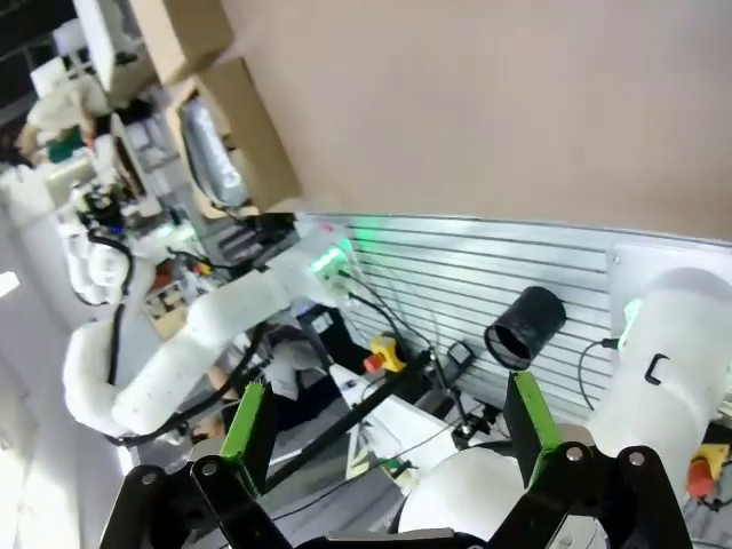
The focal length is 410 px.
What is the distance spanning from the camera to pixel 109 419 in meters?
0.746

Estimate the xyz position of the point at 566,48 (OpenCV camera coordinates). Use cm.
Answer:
(14.0, -16.4, 23.5)

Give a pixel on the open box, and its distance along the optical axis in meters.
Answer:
(235, 130), 0.573 meters

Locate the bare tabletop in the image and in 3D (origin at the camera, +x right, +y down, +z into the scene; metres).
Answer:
(515, 103), at (0.119, -0.143, 0.297)

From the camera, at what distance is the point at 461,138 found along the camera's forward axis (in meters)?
0.361

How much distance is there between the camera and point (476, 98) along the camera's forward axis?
0.322 meters

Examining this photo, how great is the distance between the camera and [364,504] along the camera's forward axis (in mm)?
3208

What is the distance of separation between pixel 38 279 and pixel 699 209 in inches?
243.95

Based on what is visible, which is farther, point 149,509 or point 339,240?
point 339,240

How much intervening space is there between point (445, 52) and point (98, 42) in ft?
6.080

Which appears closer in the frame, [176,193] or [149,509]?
[149,509]

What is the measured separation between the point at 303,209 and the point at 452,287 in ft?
0.968

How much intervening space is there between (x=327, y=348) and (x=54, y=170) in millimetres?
4978

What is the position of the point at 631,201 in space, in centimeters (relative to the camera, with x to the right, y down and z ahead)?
(19.8, -6.1, 26.3)

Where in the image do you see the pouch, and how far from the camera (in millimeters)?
(207, 142), 654 millimeters

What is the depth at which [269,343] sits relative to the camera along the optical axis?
9.294 ft

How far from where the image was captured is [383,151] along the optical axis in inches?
17.87

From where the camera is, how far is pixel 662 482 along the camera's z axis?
7.7cm

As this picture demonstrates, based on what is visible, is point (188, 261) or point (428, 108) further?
point (188, 261)

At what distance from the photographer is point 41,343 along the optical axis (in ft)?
11.078
